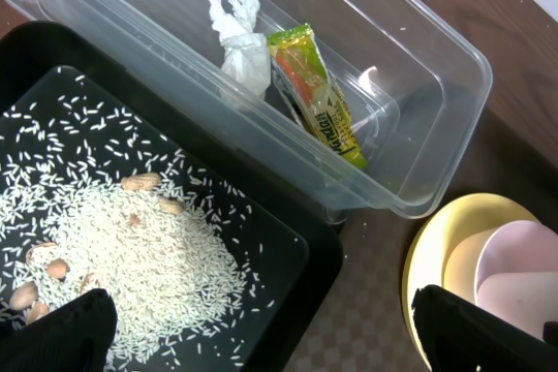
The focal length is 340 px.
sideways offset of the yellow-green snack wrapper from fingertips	38 millimeters right
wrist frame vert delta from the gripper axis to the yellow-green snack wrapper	27 millimeters up
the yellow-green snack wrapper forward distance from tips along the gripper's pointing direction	215 millimeters
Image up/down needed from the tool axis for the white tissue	up
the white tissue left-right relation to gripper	left
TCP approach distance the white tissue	195 millimeters
